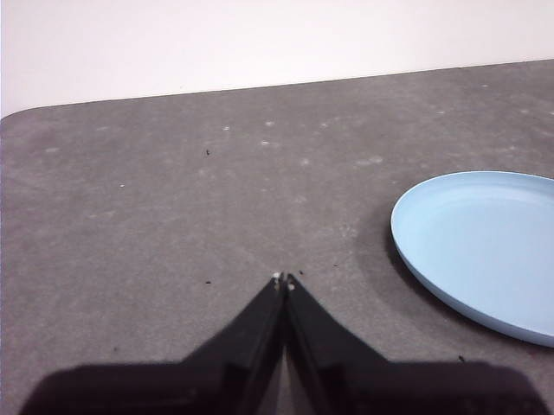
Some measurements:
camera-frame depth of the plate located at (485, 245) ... 0.321 meters
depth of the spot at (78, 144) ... 0.550 meters
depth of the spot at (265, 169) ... 0.465 meters
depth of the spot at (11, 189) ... 0.448 meters
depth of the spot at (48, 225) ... 0.383 meters
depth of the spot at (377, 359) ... 0.079 meters
